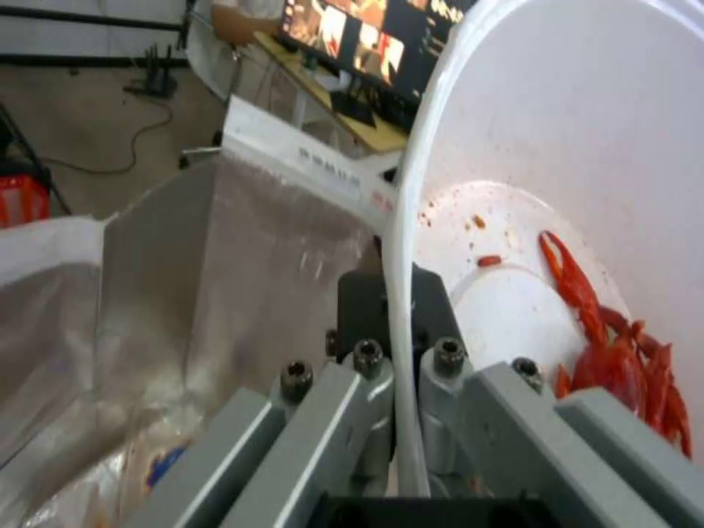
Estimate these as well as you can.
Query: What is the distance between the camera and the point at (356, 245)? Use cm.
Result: 32.5 centimetres
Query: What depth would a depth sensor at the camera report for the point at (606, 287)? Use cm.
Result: 22.4 centimetres
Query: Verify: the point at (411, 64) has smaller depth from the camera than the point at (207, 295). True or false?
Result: false
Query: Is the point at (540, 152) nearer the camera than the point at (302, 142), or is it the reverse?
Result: the point at (540, 152)
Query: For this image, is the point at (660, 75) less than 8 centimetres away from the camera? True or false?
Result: false
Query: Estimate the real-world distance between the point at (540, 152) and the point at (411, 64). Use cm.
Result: 122.2 centimetres
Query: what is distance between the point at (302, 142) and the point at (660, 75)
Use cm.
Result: 23.2 centimetres
